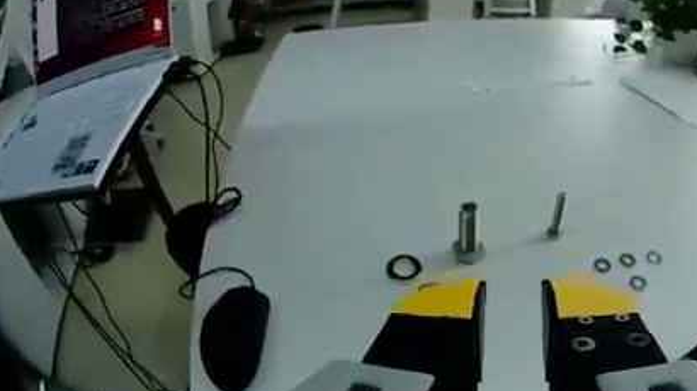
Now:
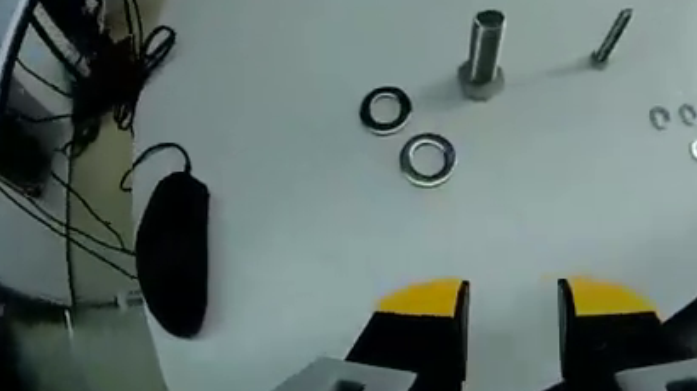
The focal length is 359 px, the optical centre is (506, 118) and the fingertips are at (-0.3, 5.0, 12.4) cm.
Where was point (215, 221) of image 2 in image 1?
[271, 322]
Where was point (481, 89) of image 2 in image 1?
[468, 256]
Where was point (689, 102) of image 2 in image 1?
[627, 251]
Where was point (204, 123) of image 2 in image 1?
[266, 260]
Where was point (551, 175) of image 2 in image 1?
[519, 307]
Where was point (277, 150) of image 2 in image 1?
[325, 286]
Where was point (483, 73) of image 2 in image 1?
[469, 246]
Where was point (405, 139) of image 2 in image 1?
[417, 286]
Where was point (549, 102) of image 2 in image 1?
[517, 262]
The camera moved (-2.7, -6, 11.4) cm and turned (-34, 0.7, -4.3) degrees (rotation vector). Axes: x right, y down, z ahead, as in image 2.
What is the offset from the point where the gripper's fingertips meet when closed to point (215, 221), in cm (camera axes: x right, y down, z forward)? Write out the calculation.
Match in image 1: (271, 322)
Lens distortion: too large to triangulate
Depth ≈ 17.5 cm
Right of the camera ≈ -19.8 cm
Down from the camera ≈ 7.0 cm
From the fingertips = (right, down, depth) - fingertips = (-19.8, 7.0, 17.5) - (-0.3, 5.0, 12.4) = (-19.5, 2.0, 5.1) cm
If I closed now, would that point be between the fingertips? no
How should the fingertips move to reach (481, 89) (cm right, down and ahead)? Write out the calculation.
Match in image 1: (468, 256)
Lens distortion: too large to triangulate
Depth ≈ 24.7 cm
Right of the camera = (x - centre x) * depth / focal length = (481 - 506) * 24.7 / 359 = -1.7 cm
Down from the camera = (y - centre y) * depth / focal length = (89 - 118) * 24.7 / 359 = -2.0 cm
From the fingertips = (right, down, depth) - fingertips = (-1.7, -2.0, 24.7) - (-0.3, 5.0, 12.4) = (-1.4, -7.0, 12.3) cm
If I closed now, would that point be between the fingertips? no
